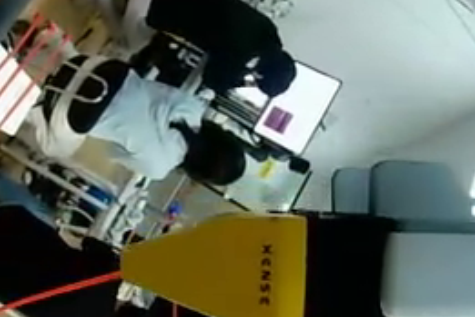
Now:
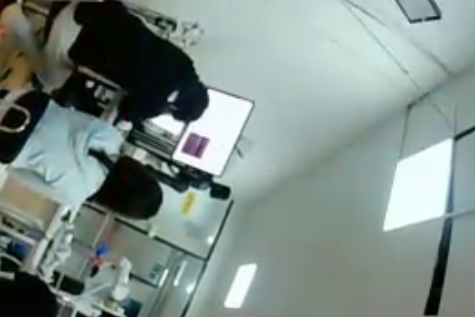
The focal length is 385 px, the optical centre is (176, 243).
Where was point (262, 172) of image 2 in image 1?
[344, 150]
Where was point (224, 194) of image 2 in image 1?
[303, 168]
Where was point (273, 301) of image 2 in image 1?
hidden
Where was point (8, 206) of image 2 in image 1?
[82, 168]
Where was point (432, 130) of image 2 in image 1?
out of view
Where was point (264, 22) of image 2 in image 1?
[356, 0]
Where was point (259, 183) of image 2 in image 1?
[339, 160]
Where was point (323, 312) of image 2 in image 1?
hidden
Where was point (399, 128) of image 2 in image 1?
out of view
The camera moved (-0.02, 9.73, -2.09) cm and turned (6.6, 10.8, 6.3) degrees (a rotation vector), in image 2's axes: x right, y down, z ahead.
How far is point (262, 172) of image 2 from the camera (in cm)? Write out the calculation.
Same point in image 1: (344, 150)
Lens distortion: too large to triangulate
Depth by eye ≈ 505.4 cm
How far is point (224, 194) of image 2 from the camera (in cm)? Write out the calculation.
Same point in image 1: (303, 168)
Lens distortion: too large to triangulate
Depth by eye ≈ 368.3 cm
